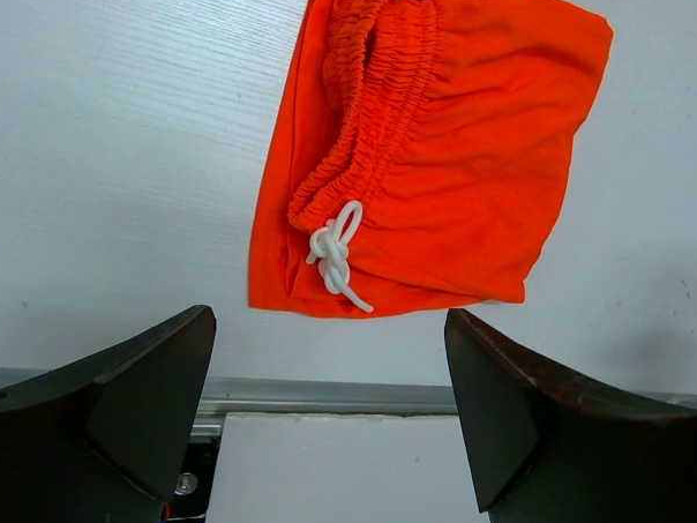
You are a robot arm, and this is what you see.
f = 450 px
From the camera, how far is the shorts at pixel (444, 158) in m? about 0.339 m
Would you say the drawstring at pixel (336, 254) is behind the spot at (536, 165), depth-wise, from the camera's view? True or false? false
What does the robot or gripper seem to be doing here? It seems to be handling or folding a piece of clothing on a flat surface.
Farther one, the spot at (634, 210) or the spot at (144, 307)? the spot at (634, 210)
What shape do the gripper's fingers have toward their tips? Tapered, like wedges
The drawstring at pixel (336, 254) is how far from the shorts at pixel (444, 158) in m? about 0.112 m
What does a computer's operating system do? It manages the computer's hardware and lets other programs run on it.
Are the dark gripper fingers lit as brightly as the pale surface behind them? No, the fingers are mostly in shadow while the pale surface is much brighter.
